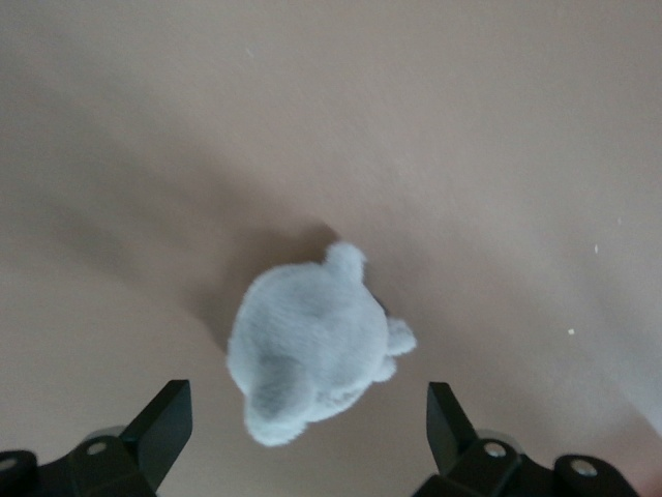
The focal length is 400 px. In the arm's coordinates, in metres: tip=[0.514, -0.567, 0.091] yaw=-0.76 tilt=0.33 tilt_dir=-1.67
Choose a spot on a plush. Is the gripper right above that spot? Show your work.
Plush: pixel (313, 339)
Where the gripper would land: (298, 357)
Offset right in the picture ≈ 0.009 m
Offset up in the picture ≈ 0.007 m
Picture right, in the arm's axes = (cos(yaw), sin(yaw)) = (cos(-0.76), sin(-0.76)) = (0.725, -0.689)
Picture up, in the arm's axes = (-sin(yaw), cos(yaw)) = (0.689, 0.725)
Move = offset right * picture right + offset up * picture up = 0.009 * (0.725, -0.689) + 0.007 * (0.689, 0.725) = (0.011, -0.001) m
Target = tip + move = (0.514, -0.567) + (0.011, -0.001) = (0.525, -0.568) m
Distance to move = sqrt(0.011^2 + (-0.001)^2) = 0.011 m
Lined up (within 0.02 m)? 0.011 < 0.02, so yes
